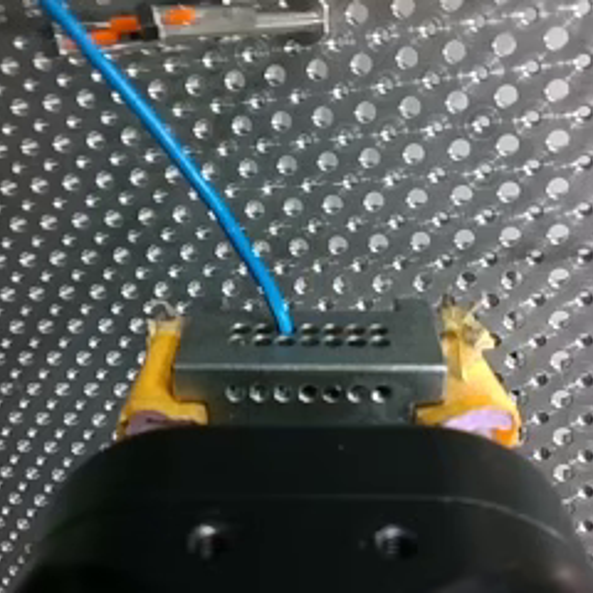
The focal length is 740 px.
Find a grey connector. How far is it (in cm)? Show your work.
Position in the image: (305, 354)
Endpoints: (174, 377), (440, 359)
Span in the image = √((440 − 174)² + (377 − 359)²) = 267 px
True span ≈ 4.2 cm
Depth = focal length × true span ÷ span in the image = 740 × 4.2 ÷ 267 = 11.6 cm
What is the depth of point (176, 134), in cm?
36.2
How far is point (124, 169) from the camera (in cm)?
37.7
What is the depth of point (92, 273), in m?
0.406
